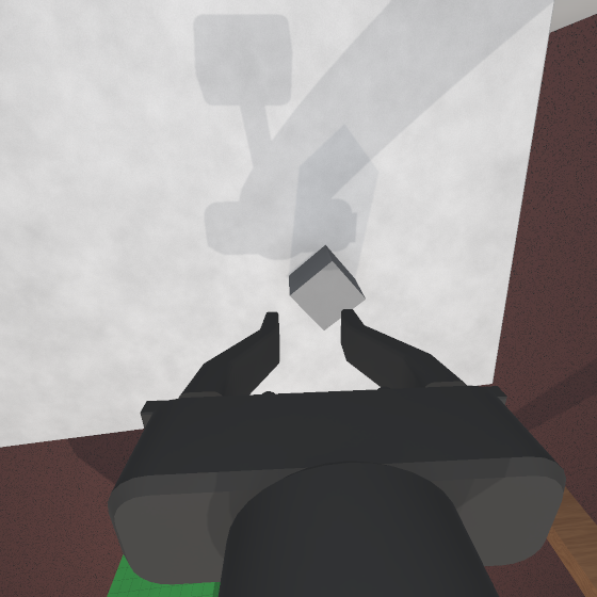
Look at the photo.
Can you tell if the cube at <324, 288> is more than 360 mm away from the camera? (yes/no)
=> No.
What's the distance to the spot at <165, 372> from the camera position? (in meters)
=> 0.363 m.
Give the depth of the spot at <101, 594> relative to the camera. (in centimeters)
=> 190.7 cm.
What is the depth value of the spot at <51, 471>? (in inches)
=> 57.5 in.
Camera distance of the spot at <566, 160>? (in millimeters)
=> 991 mm.
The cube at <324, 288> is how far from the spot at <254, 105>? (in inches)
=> 6.1 in.
